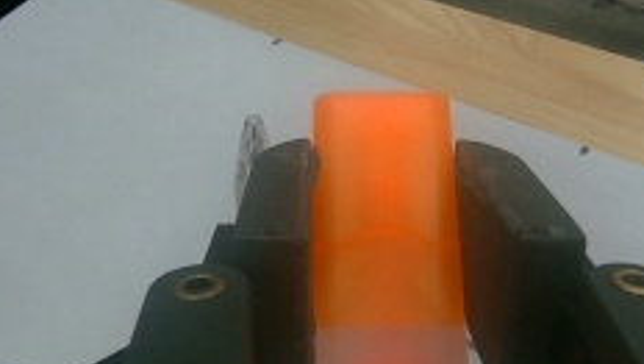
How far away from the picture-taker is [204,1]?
18.09 inches

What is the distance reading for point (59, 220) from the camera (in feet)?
1.050

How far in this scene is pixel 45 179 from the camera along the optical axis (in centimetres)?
34.0

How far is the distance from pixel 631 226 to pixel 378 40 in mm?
206

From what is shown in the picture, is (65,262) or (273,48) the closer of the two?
(65,262)

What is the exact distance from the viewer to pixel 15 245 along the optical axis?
313 mm

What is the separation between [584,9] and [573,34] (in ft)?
0.339

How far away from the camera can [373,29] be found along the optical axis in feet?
1.370

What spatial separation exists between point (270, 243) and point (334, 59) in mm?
308

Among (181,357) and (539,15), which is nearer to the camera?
(181,357)

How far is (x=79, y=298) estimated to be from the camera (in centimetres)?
28.8

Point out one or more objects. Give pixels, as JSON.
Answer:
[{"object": "orange translucent highlighter pen", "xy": [378, 209]}]

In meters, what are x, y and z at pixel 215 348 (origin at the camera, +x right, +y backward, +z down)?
(-0.011, -0.063, 0.017)

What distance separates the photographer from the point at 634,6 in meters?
1.428

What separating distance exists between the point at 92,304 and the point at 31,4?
0.272 metres

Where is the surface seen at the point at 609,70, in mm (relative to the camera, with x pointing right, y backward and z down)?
(177, -367, -68)

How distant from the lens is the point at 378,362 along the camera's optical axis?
3.32 inches

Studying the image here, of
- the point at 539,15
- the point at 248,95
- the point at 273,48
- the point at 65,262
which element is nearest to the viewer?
the point at 65,262
